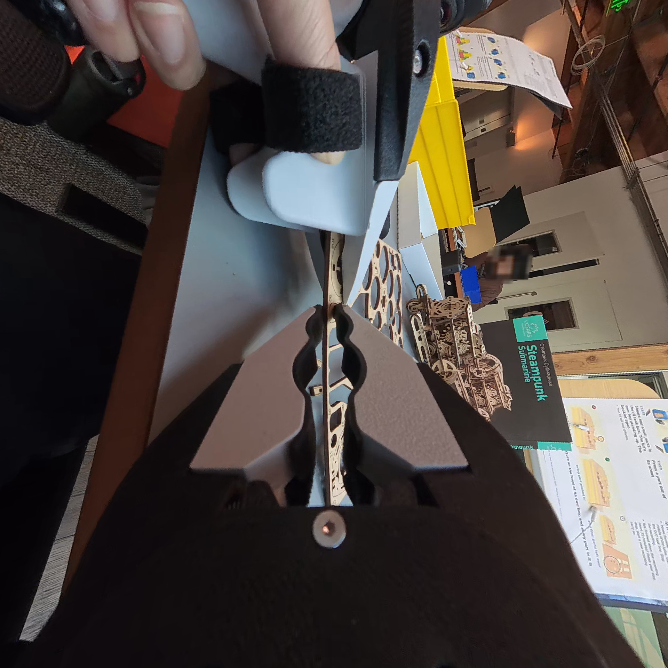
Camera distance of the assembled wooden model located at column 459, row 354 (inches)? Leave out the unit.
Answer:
15.5
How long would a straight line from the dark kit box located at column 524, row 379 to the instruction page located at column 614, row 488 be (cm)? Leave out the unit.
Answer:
25.6
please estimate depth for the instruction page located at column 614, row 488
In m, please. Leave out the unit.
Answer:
0.463
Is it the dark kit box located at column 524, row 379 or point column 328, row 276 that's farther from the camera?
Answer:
dark kit box located at column 524, row 379
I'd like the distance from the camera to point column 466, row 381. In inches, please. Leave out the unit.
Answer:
18.4
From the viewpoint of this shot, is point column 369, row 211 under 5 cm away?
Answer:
No
